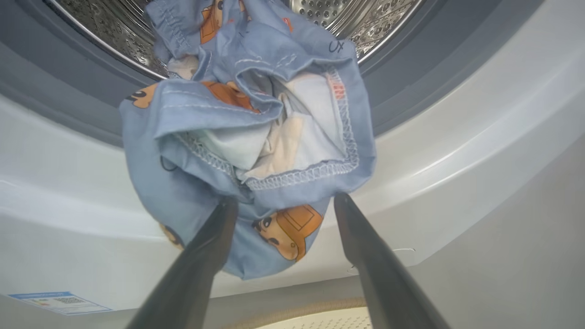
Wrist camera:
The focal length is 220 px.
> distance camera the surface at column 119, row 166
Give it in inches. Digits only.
6
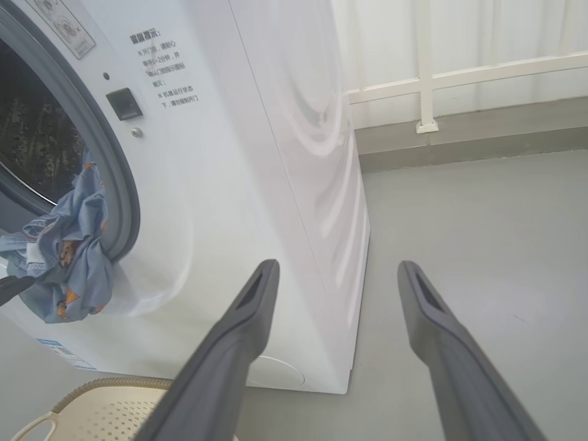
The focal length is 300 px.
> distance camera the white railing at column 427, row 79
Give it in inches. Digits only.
37
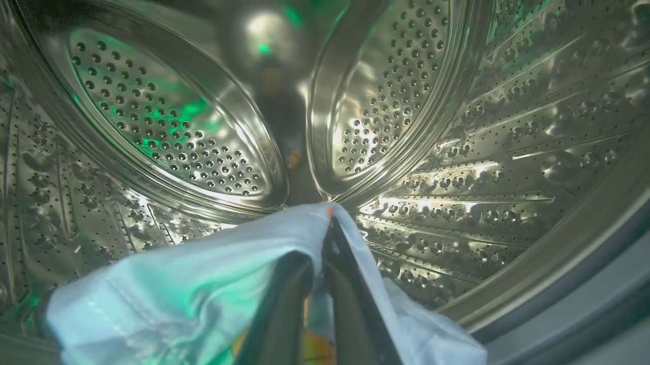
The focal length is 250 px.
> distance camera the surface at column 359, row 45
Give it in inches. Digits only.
12
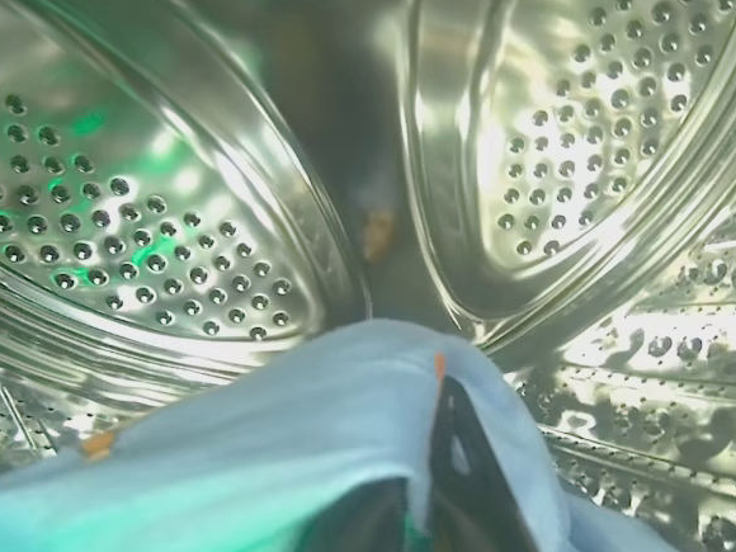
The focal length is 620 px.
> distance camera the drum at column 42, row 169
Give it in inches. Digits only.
13
